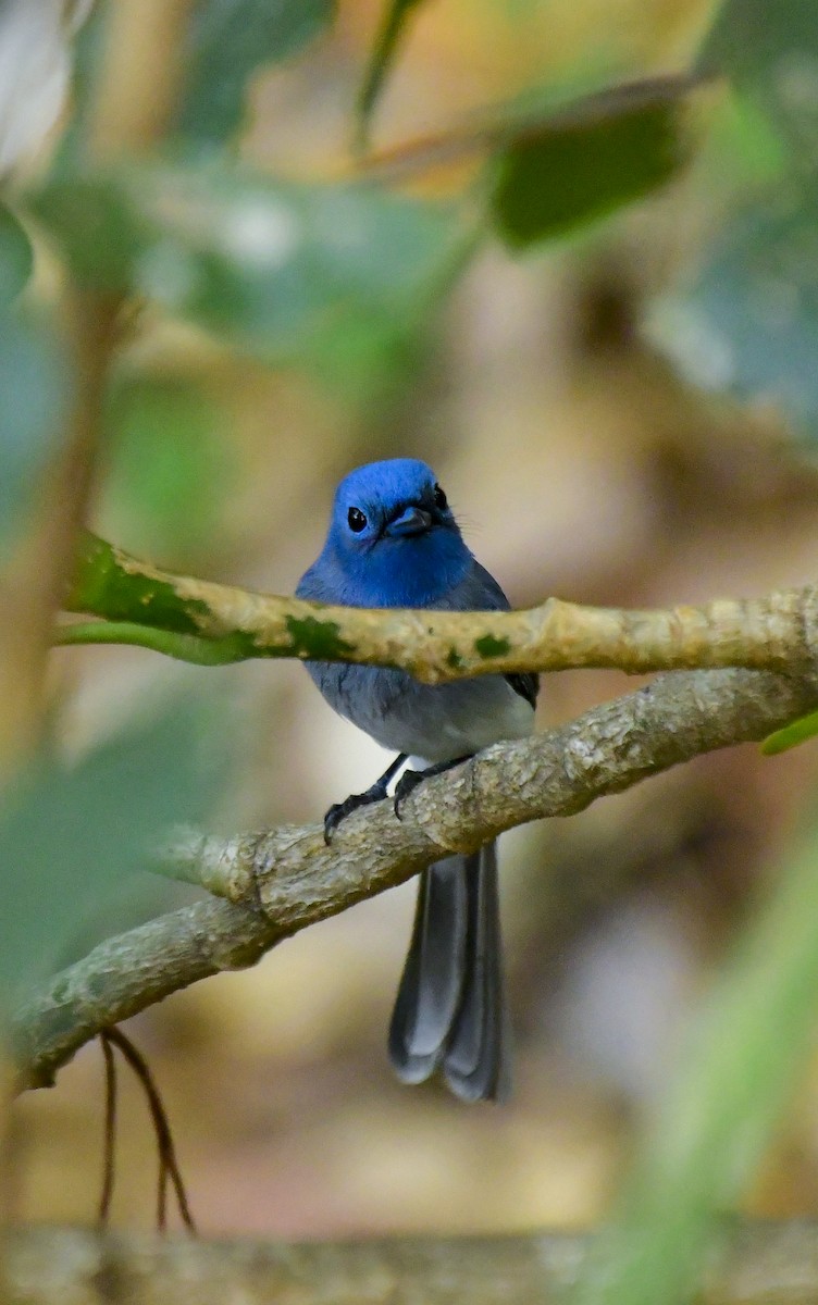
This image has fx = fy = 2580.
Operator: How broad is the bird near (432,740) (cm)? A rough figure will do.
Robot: 5
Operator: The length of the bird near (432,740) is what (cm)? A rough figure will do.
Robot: 16
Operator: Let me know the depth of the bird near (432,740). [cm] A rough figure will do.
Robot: 63
